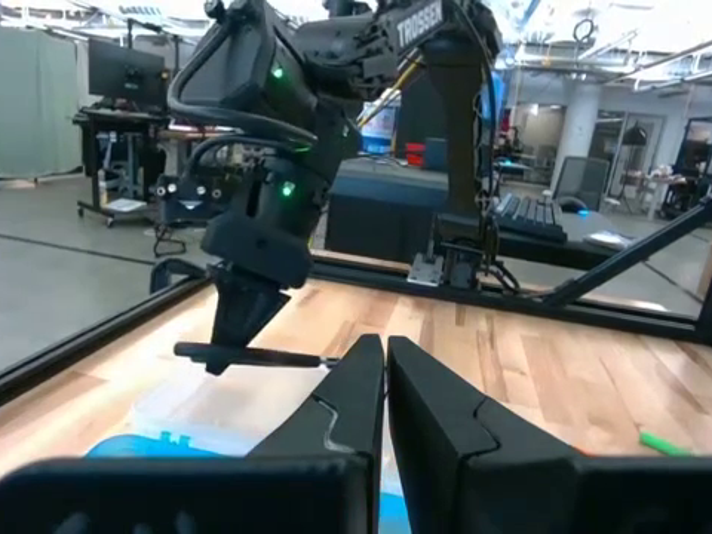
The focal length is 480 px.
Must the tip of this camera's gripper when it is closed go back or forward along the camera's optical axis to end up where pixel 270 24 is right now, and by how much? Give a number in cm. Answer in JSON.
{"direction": "forward", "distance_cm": 16.8}

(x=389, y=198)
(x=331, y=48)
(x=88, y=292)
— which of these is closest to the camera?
(x=331, y=48)

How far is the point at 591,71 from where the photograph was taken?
3.845 metres

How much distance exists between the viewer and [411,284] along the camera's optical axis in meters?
0.749

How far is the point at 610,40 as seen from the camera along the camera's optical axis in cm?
378.5

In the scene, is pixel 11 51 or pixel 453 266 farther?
pixel 11 51

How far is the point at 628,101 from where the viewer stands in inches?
151.04

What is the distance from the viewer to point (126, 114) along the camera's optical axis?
11.579 ft

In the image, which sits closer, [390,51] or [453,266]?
[390,51]

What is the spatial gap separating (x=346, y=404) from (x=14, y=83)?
4883 mm

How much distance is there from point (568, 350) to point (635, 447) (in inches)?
7.51

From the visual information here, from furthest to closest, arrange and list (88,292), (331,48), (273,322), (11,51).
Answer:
1. (11,51)
2. (88,292)
3. (273,322)
4. (331,48)

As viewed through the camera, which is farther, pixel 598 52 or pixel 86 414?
pixel 598 52

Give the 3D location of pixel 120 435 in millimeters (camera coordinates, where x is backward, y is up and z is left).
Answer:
(-335, -121, 168)

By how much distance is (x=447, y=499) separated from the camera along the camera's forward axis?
6.4cm

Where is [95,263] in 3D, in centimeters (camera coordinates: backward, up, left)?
(-288.8, 2.3, 160.0)

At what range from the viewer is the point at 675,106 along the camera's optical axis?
3732 mm

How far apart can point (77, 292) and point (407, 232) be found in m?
2.135

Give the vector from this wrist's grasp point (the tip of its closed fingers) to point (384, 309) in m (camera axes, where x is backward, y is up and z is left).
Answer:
(-0.570, -0.040, -0.034)

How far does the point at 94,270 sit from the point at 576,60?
3.822 metres

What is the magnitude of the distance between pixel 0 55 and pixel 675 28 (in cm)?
520.8

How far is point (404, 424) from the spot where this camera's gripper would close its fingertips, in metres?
0.025

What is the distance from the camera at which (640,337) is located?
0.671 meters

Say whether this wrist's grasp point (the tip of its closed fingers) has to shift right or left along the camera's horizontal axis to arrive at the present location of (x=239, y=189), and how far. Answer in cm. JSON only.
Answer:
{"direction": "left", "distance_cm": 8.4}

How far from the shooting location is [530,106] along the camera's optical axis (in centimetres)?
396.6

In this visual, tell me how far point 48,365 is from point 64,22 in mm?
4847

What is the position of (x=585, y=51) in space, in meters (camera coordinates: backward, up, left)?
(-3.807, 1.692, -1.795)
